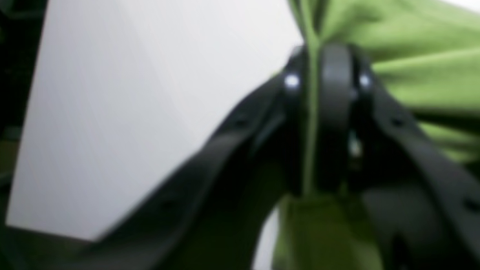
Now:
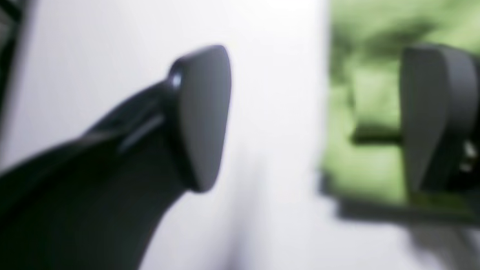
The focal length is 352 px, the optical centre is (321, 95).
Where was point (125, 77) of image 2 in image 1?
[134, 80]
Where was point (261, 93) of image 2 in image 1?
hidden
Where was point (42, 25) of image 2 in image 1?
[52, 33]
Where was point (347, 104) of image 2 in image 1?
moved
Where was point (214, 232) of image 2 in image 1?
hidden
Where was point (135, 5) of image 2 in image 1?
[143, 15]
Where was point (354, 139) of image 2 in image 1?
moved
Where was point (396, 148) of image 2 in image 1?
hidden
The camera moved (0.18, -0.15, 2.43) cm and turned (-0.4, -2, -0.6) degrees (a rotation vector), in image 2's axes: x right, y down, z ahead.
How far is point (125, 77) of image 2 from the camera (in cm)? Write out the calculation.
Same point in image 1: (134, 80)
Lens distortion: small
Without the rotation = (134, 80) rotated by (0.4, 2, 0.6) degrees = (150, 76)
Disparity in x = 150 - 125 = 25 px
Pixels from centre = 150 - 321 = -171 px
Depth = (focal length * move right - pixels from centre * move ahead) / disparity = (352 * 0.18 - (-171) * 2.43) / 25 = (63.36 - (-415.53)) / 25 = 478.89 / 25 = 19.2 cm
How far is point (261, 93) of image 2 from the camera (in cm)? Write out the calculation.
Same point in image 1: hidden, so can't triangulate
Estimated depth ≈ 16.0 cm
